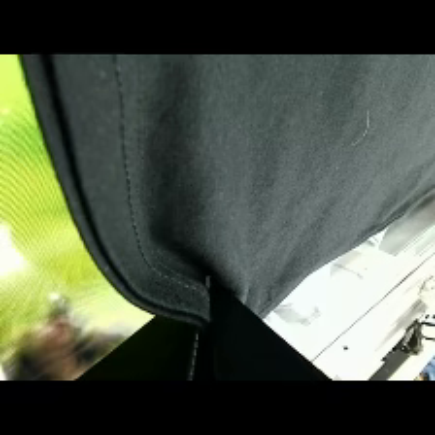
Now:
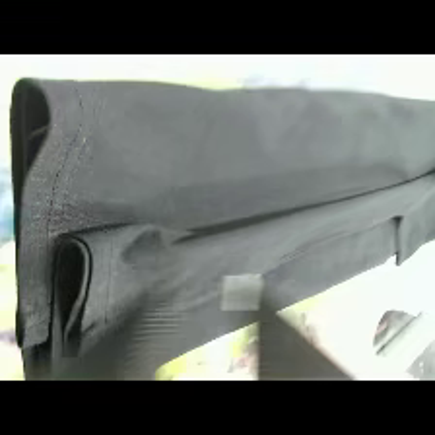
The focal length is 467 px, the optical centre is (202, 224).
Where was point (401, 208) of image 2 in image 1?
out of view
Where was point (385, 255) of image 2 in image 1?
out of view
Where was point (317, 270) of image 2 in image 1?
out of view
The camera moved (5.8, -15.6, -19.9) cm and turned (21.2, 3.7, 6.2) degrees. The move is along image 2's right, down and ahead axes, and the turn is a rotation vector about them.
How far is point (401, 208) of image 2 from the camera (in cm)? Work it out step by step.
In image 1: out of view, so can't triangulate
Depth ≈ 51.1 cm
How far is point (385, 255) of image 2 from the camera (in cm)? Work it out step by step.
In image 1: out of view, so can't triangulate
Depth ≈ 54.3 cm
